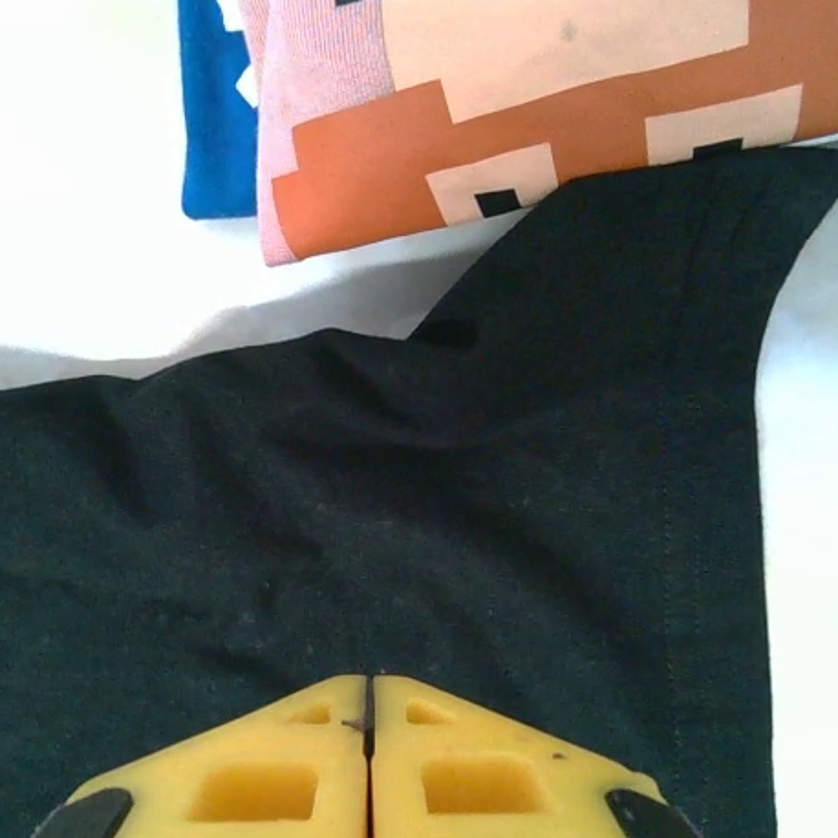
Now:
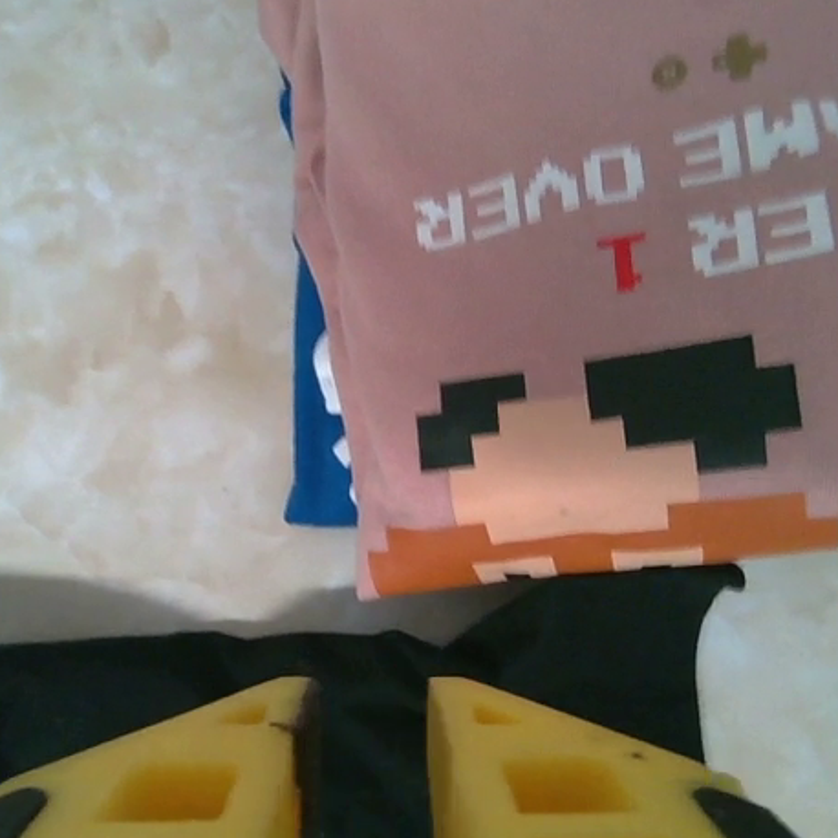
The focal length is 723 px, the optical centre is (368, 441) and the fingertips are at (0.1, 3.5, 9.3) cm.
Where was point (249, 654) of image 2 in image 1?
[141, 391]
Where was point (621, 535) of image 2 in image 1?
[663, 75]
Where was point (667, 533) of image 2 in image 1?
[744, 59]
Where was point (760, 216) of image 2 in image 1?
out of view
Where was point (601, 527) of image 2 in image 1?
[630, 61]
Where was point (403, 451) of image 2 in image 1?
out of view
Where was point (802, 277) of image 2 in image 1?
out of view
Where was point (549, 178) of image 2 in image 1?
out of view
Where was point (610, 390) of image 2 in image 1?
out of view
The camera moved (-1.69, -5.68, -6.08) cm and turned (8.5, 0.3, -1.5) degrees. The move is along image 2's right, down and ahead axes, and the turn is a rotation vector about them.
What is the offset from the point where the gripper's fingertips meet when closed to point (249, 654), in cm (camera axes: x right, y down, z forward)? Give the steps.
Match in image 1: (141, 391)
Lens distortion: small
Corrected for the turn = (141, 391) rotated by (-8.5, -0.3, 1.5) degrees = (137, 492)
Shift in y = 492 - 654 = -162 px
Pixels from centre = 492 - 441 = 51 px
Depth = (focal length * move down - pixels from centre * move ahead) / shift = (723 * (-5.68) - 51 * (-6.08)) / (-162) = (-4106.64 - (-310.08)) / (-162) = -3796.56 / (-162) = 23.4 cm
Right of the camera = (x - centre x) * depth / focal length = (249 - 368) * 23.4 / 723 = -3.9 cm
Down from the camera = (y - centre y) * depth / focal length = (654 - 441) * 23.4 / 723 = 6.9 cm
From the fingertips = (right, down, depth) - fingertips = (-3.9, 6.9, 23.4) - (0.1, 3.5, 9.3) = (-4.0, 3.4, 14.1) cm
Is that point where the fingertips would close? no
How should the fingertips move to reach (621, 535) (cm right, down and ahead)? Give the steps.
Match in image 1: (663, 75)
Lens distortion: small
Corrected for the turn = (663, 75) rotated by (-8.5, -0.3, 1.5) degrees = (649, 209)
Shift in y = 209 - 535 = -326 px
Pixels from centre = 209 - 441 = -232 px
Depth = (focal length * move down - pixels from centre * move ahead) / shift = (723 * (-5.68) - (-232) * (-6.08)) / (-326) = (-4106.64 - 1410.56) / (-326) = -5517.2 / (-326) = 16.9 cm
Right of the camera = (x - centre x) * depth / focal length = (621 - 368) * 16.9 / 723 = 5.9 cm
Down from the camera = (y - centre y) * depth / focal length = (535 - 441) * 16.9 / 723 = 2.2 cm
From the fingertips = (right, down, depth) - fingertips = (5.9, 2.2, 16.9) - (0.1, 3.5, 9.3) = (5.8, -1.3, 7.6) cm
Is that point where the fingertips would close? no
